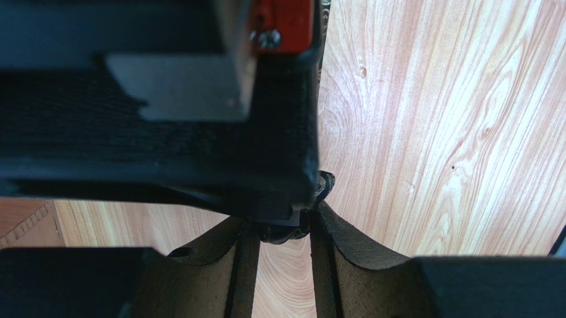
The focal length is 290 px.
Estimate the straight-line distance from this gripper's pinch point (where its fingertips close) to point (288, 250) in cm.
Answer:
4.9

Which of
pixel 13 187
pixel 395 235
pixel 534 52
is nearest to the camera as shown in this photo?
pixel 13 187

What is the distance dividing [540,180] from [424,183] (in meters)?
0.070

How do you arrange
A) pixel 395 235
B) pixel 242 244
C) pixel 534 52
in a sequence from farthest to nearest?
pixel 395 235
pixel 534 52
pixel 242 244

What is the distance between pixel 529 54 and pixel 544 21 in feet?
0.046

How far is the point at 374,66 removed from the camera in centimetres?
13.3

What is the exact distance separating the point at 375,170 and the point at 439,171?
0.037m

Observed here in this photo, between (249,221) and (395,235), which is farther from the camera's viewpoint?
(395,235)

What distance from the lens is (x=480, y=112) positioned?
5.75 inches

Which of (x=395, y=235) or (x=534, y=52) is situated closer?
(x=534, y=52)

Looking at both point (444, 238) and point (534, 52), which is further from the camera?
point (444, 238)

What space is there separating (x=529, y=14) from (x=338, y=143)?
0.101 meters

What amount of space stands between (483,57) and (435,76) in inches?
0.90

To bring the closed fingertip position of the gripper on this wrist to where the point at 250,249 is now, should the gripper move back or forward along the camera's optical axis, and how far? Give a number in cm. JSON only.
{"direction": "back", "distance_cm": 5.5}

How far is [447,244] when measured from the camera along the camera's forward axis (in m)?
0.186

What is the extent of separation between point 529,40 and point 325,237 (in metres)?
0.136

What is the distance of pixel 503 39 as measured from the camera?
5.14 inches

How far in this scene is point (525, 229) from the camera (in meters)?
0.183

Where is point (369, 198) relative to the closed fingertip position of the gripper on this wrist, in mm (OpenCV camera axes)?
(48, 2, 17)

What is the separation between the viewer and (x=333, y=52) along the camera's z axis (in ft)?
0.425

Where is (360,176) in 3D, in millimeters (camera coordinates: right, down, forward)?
(41, 8, 160)

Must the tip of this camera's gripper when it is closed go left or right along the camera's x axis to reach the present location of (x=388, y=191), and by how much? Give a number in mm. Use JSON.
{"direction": "right", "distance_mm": 59}

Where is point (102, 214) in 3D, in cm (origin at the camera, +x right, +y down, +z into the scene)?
(-10.5, 3.0, 16.2)

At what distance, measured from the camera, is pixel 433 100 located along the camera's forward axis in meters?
0.142

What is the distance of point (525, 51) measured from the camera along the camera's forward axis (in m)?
0.133

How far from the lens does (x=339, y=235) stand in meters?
0.088

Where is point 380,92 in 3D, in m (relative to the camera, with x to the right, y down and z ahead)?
(0.045, -0.034, 0.139)
